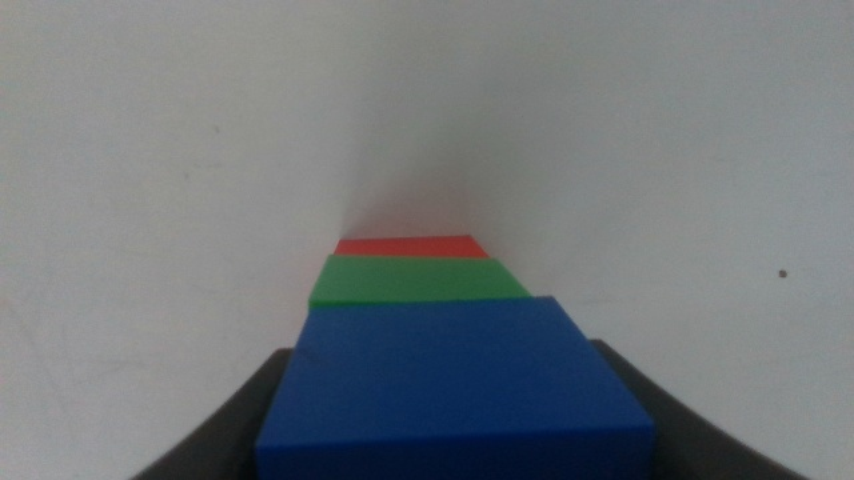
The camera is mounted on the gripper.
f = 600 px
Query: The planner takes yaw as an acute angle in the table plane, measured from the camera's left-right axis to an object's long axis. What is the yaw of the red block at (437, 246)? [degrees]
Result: about 1 deg
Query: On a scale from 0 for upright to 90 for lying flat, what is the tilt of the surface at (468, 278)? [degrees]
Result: about 15 deg
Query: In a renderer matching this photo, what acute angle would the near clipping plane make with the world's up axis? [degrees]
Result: about 80 deg
